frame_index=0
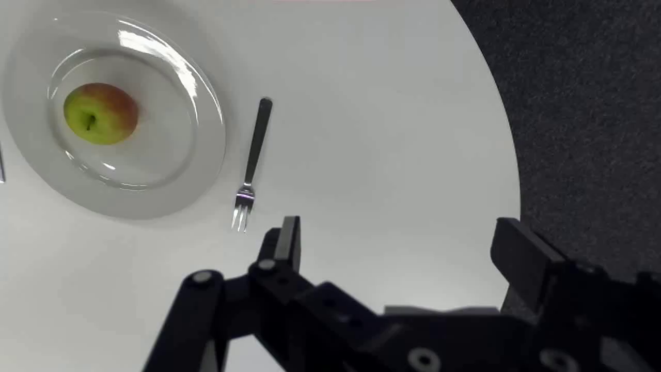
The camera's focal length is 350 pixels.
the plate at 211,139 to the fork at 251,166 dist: 6.2 cm
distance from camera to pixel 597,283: 10.7 cm
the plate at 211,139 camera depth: 44.4 cm
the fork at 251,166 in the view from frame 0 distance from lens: 47.4 cm
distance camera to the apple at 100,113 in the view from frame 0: 37.3 cm
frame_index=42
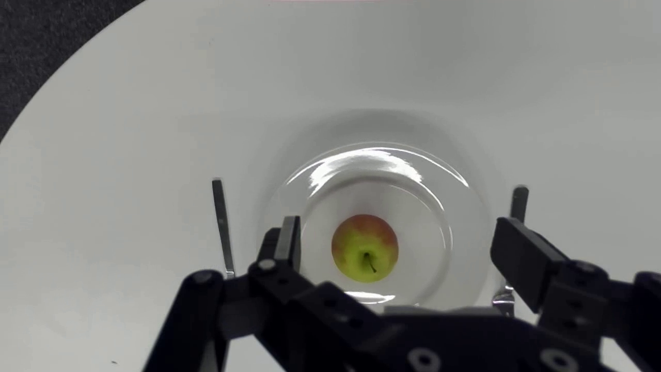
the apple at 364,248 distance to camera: 33.3 cm
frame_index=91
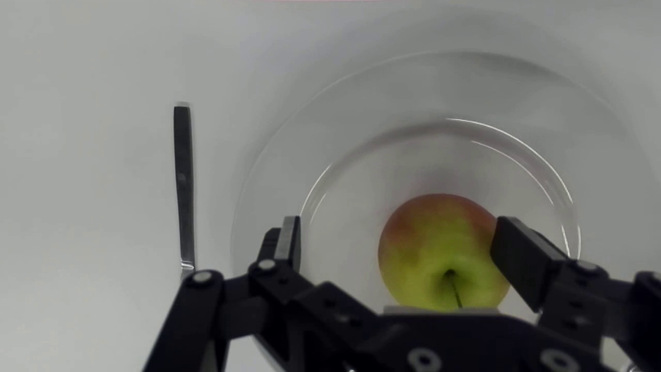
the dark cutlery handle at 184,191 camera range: 24.4 cm
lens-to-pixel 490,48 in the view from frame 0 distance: 117.3 cm
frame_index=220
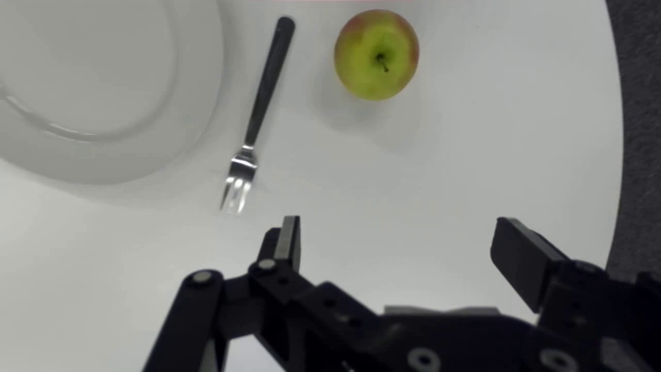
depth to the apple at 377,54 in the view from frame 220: 26.1 cm
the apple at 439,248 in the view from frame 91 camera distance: 16.8 cm
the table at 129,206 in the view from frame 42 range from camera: 40.8 cm
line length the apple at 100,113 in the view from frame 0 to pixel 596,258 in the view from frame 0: 188.6 cm
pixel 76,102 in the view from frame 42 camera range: 38.2 cm
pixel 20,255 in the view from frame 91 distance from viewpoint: 26.8 cm
